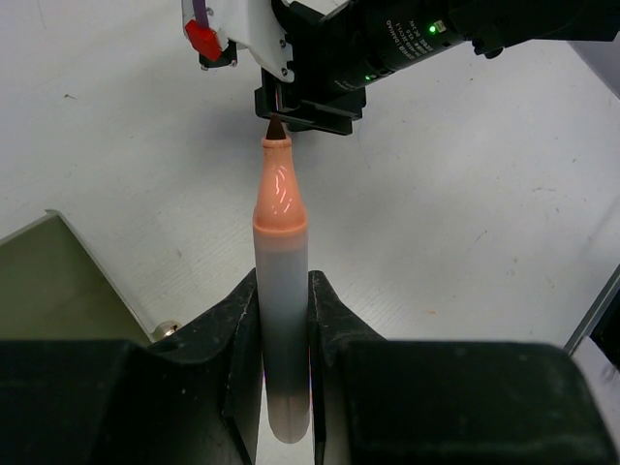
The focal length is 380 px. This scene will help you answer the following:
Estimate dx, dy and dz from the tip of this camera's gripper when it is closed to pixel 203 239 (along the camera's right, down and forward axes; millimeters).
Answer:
(-85, -13, 201)

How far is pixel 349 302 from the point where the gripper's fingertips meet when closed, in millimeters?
234

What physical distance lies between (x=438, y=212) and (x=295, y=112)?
0.214 m

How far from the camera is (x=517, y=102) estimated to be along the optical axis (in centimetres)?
49.5

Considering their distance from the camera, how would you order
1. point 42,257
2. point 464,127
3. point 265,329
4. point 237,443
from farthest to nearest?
1. point 464,127
2. point 42,257
3. point 265,329
4. point 237,443

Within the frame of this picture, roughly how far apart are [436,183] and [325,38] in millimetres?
231

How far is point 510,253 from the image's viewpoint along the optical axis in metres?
0.436

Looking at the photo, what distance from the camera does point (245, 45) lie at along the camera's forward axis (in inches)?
9.33

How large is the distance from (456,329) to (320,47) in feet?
0.995

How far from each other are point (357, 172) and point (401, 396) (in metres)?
0.388

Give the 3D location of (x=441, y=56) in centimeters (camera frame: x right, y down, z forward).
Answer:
(17.5, -22.7, 47.7)

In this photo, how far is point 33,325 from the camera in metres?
0.300

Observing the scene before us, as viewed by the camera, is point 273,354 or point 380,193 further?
point 380,193

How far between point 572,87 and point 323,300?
23.90 inches

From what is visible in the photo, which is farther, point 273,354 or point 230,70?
point 230,70

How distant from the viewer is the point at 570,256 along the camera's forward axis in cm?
45.8

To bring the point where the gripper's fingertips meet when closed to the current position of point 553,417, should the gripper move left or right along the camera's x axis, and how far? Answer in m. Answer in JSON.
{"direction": "right", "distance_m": 0.026}

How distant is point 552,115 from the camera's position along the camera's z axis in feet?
1.659

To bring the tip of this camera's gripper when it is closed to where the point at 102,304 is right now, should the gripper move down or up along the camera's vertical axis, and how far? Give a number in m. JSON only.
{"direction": "down", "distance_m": 0.041}

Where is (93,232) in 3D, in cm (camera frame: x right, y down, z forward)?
(-18.1, -0.3, 32.7)

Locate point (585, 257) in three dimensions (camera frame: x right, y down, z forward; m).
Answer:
(0.349, 0.026, 0.464)

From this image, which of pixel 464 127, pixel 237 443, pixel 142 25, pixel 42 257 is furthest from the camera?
pixel 464 127

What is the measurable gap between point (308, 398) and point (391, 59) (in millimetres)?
238

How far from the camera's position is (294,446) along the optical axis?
0.326 meters

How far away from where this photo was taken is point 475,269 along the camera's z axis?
1.373 ft

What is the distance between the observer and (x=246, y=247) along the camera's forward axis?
0.359 m

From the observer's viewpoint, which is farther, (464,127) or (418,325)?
(464,127)
